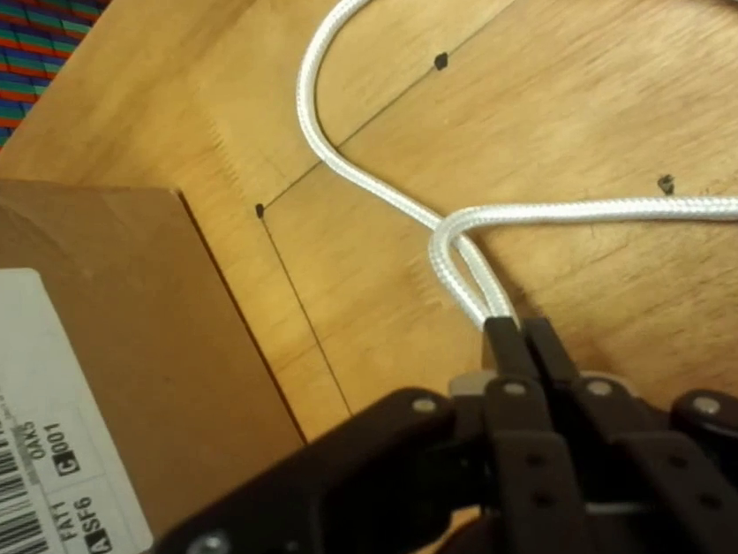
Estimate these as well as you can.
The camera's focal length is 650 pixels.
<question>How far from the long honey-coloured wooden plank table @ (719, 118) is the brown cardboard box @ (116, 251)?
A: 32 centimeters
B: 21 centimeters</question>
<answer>B: 21 centimeters</answer>
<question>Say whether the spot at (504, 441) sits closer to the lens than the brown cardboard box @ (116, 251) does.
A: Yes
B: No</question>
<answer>A: Yes</answer>
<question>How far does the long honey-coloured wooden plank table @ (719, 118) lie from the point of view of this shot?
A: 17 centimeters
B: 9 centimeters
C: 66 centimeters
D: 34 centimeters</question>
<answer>A: 17 centimeters</answer>
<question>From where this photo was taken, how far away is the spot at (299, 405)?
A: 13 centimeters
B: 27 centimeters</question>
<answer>B: 27 centimeters</answer>
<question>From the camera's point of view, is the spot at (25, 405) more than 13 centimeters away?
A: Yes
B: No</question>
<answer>A: Yes</answer>
